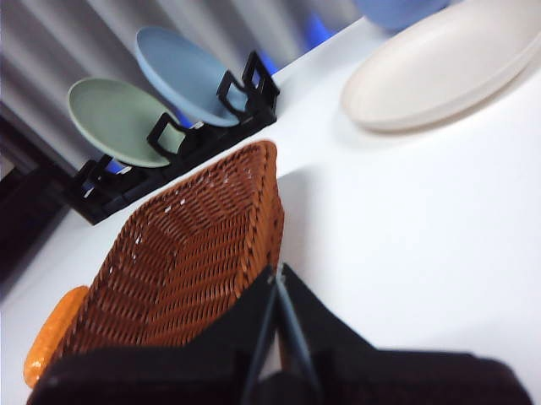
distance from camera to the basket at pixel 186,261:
15.6 in
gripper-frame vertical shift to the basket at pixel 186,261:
5.1 in down
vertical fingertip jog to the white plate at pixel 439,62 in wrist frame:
2.5 in up
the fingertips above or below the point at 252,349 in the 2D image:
above
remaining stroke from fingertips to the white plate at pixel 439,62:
13.3 in
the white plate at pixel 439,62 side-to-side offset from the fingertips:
7.0 in right
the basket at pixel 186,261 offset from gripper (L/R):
3.7 in left
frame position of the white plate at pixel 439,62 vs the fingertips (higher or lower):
higher
